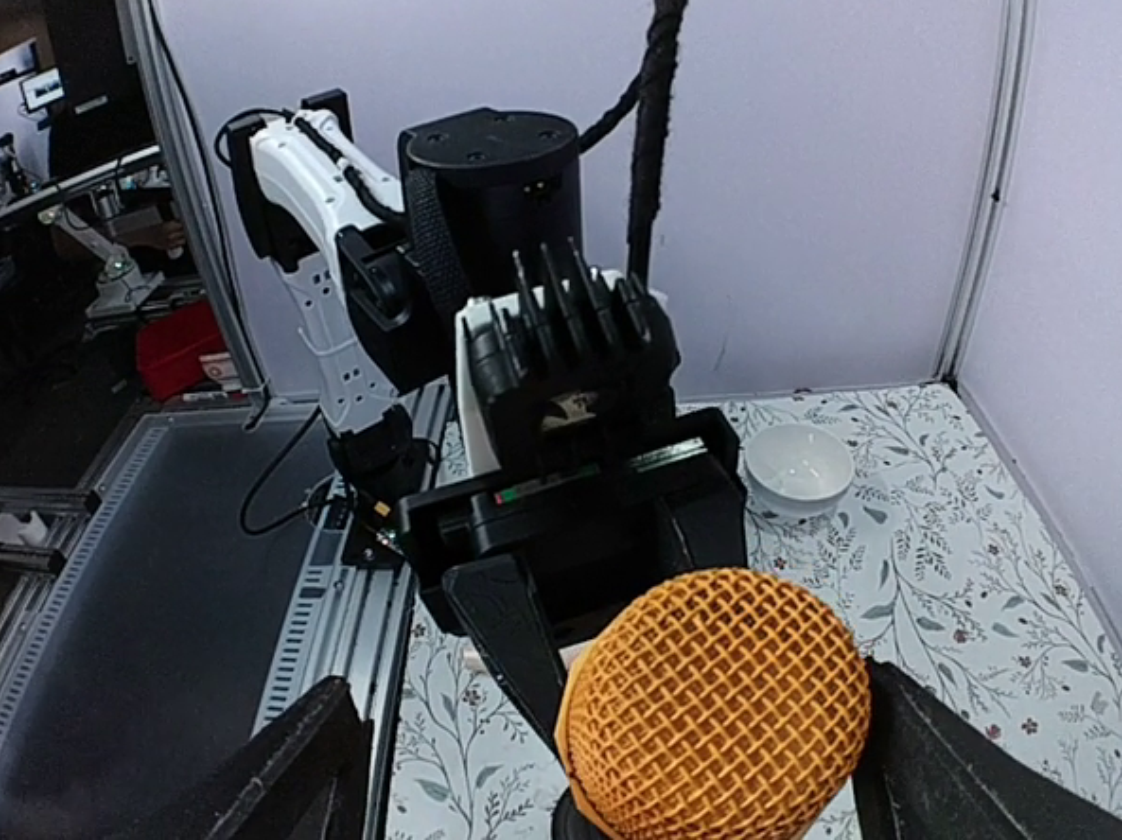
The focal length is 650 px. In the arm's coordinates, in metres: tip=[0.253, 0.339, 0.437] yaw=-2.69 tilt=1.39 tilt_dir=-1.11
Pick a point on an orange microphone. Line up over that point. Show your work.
Orange microphone: at (716, 716)
Spot straight below the gripper: (607, 711)
Gap right in the picture ~ 0.014 m
Gap up in the picture ~ -0.011 m
Picture right, in the arm's axes = (cos(yaw), sin(yaw)) = (cos(-2.69), sin(-2.69)) = (-0.900, -0.436)
Picture up, in the arm's axes = (-sin(yaw), cos(yaw)) = (0.436, -0.900)
Move = gap right * picture right + gap up * picture up = 0.014 * (-0.900, -0.436) + (-0.011) * (0.436, -0.900) = (-0.017, 0.004) m
Target = tip + move = (0.253, 0.339) + (-0.017, 0.004) = (0.236, 0.343) m
Length of the move = sqrt((-0.017)**2 + 0.004**2) = 0.017 m
Lined up before the move (within 0.02 m)? 0.017 < 0.02, so yes
